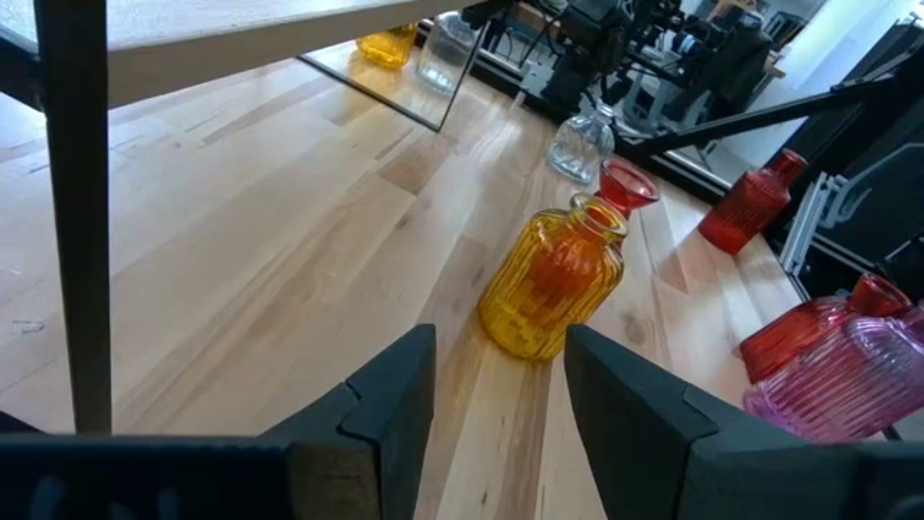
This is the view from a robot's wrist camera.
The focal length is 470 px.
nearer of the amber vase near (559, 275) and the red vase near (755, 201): the amber vase
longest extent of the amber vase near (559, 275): 101 millimeters
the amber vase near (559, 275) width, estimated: 58 millimeters
